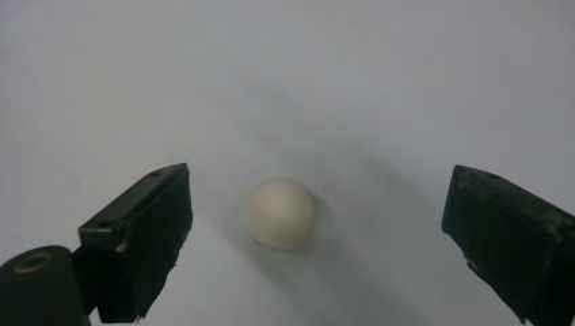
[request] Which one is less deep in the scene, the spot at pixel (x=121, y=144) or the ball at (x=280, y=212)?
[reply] The ball at (x=280, y=212) is nearer the lens.
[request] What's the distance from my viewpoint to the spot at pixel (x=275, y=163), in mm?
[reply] Roughly 202 mm.
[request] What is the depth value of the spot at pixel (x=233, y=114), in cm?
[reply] Somewhere near 21.7 cm.
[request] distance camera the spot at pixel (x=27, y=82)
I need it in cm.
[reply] The spot at pixel (x=27, y=82) sits about 23.4 cm away.
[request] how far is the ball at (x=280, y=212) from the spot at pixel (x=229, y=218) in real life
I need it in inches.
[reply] They're about 1.9 in apart.
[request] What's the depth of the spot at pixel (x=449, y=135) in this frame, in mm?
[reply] The depth is 206 mm.
